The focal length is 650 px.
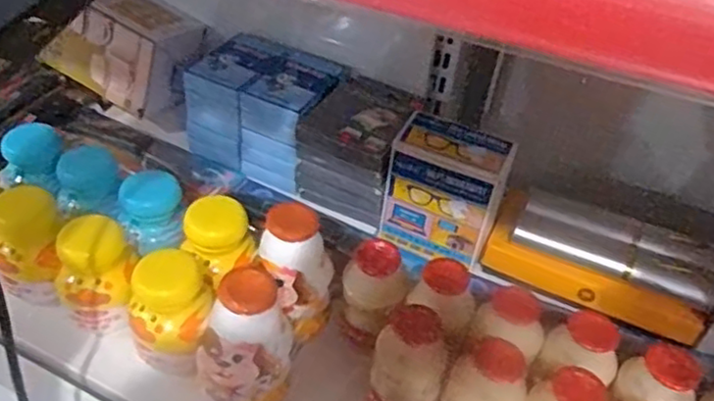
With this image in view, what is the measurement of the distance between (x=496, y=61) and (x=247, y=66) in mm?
229

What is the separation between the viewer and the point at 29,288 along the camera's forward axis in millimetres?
461

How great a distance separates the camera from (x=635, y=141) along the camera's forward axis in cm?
62.2

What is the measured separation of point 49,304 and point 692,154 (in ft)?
1.842

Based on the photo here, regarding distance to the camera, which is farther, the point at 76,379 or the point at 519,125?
the point at 519,125

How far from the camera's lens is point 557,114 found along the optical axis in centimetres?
63.0

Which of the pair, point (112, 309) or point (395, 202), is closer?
point (112, 309)

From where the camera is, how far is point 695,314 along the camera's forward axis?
0.488 meters

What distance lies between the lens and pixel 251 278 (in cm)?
37.8

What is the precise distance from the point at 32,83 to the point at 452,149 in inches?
17.01

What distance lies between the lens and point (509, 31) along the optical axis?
233 mm

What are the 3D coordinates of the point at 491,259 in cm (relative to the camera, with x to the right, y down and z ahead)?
(11.2, 4.9, 54.5)

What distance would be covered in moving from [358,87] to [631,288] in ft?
0.918

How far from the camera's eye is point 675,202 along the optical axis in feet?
2.040

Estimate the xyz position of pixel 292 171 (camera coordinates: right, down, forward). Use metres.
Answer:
(-0.057, -0.026, 0.582)

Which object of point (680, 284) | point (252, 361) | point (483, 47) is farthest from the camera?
point (483, 47)

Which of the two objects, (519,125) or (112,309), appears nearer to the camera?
(112,309)

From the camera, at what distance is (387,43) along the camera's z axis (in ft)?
1.958

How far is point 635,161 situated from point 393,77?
24.3 cm

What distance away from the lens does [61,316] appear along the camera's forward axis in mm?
489

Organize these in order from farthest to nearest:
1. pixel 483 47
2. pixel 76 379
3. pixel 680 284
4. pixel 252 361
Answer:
pixel 483 47 → pixel 680 284 → pixel 76 379 → pixel 252 361

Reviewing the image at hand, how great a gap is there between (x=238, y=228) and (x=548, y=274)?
0.249 meters

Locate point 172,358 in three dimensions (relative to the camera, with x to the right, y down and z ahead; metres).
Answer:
(-0.124, 0.106, 0.437)
